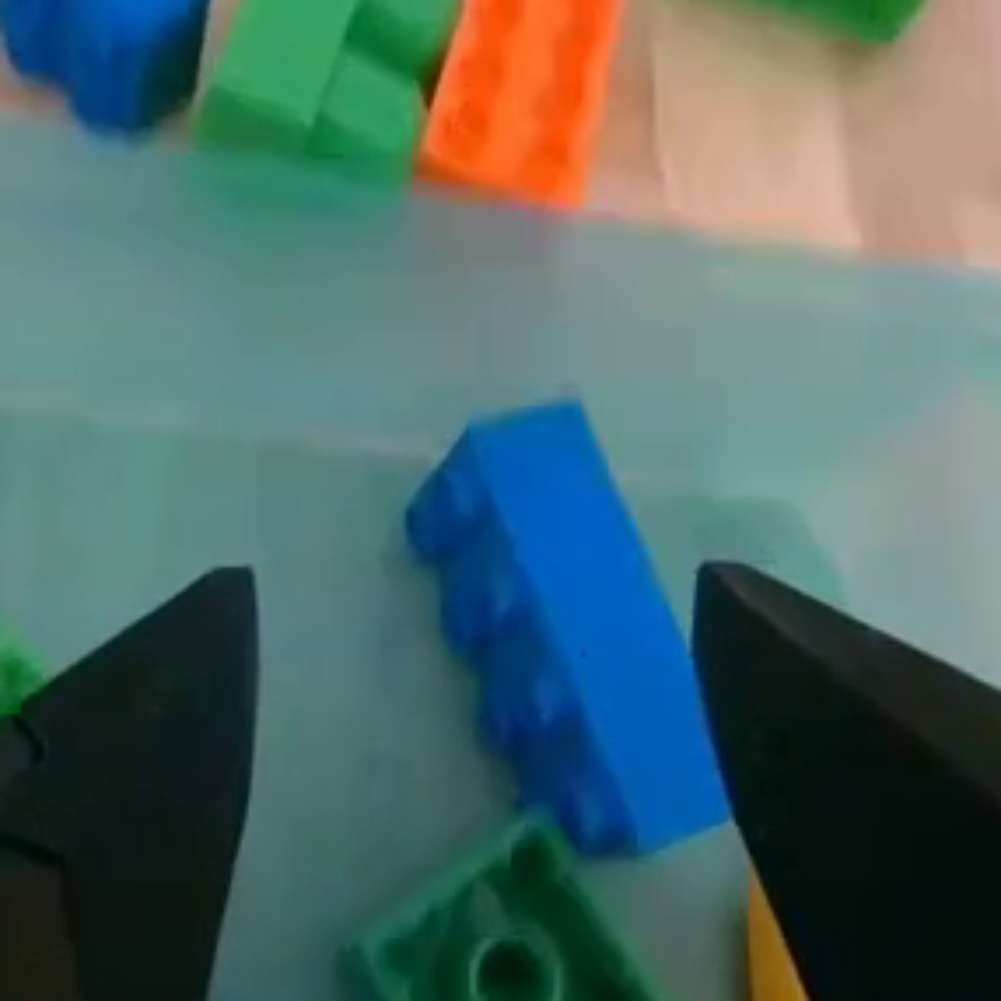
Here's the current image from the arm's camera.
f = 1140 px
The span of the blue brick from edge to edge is 3.3 centimetres.
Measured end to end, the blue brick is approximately 6.4 centimetres.
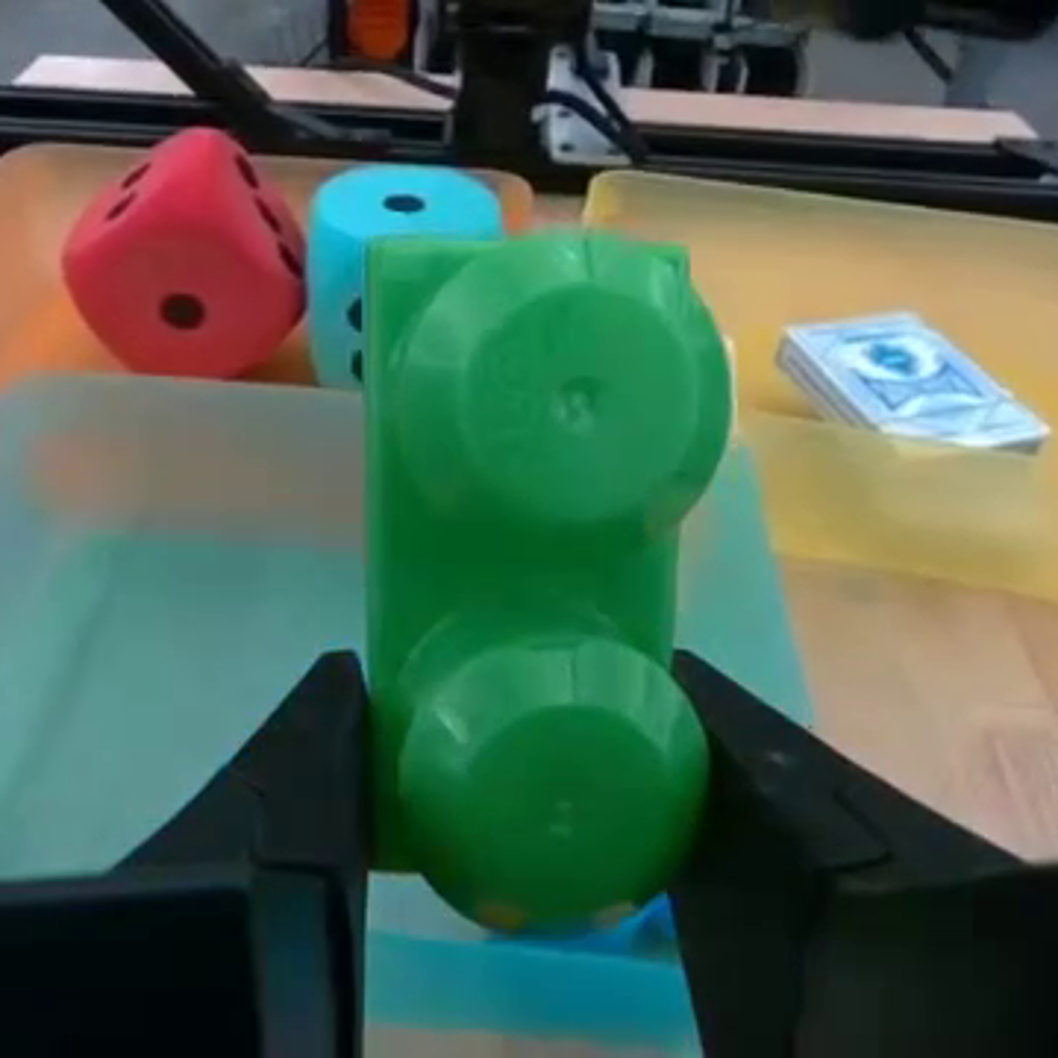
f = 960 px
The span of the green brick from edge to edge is 2.8 centimetres.
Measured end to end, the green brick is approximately 5.7 centimetres.
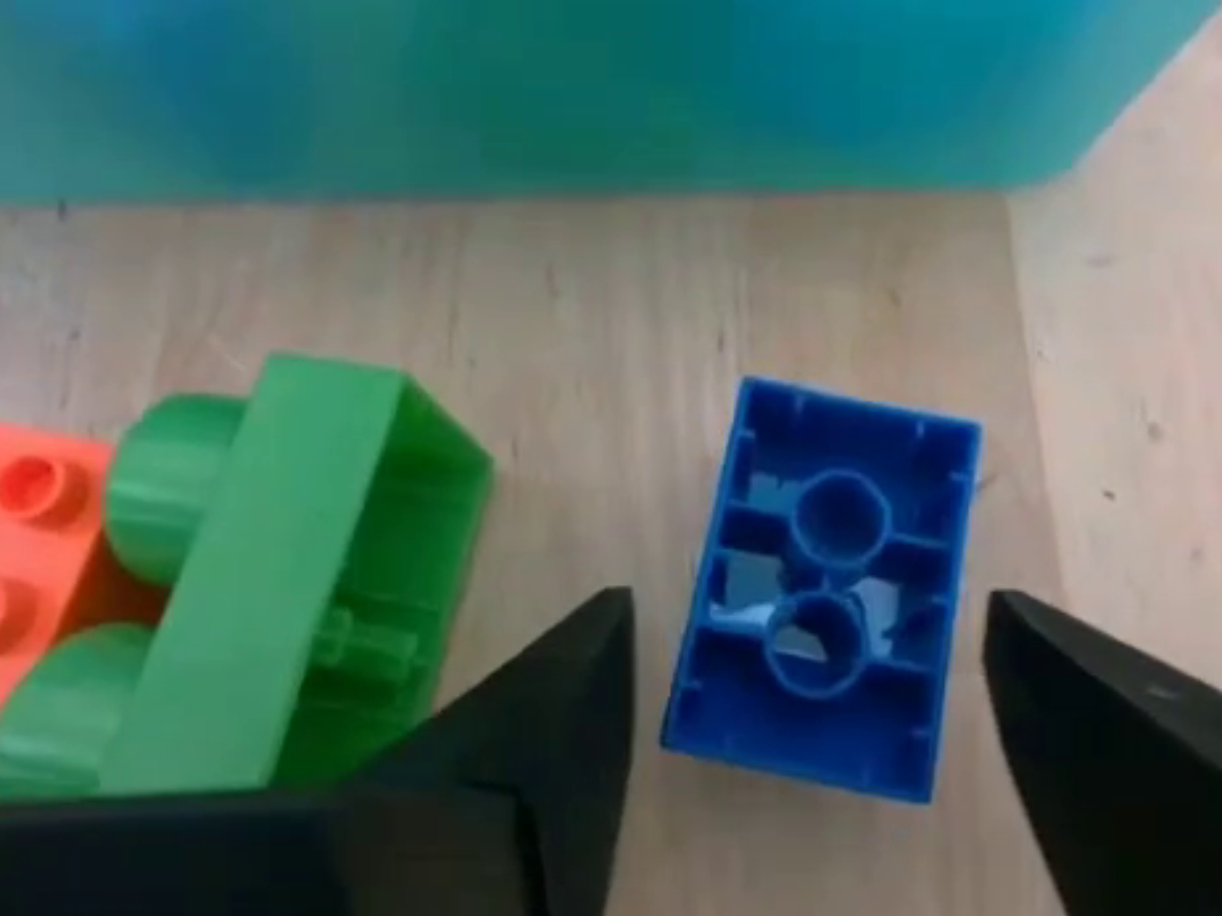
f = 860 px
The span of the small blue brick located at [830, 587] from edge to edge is 3.0 centimetres.
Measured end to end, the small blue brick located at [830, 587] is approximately 4.6 centimetres.
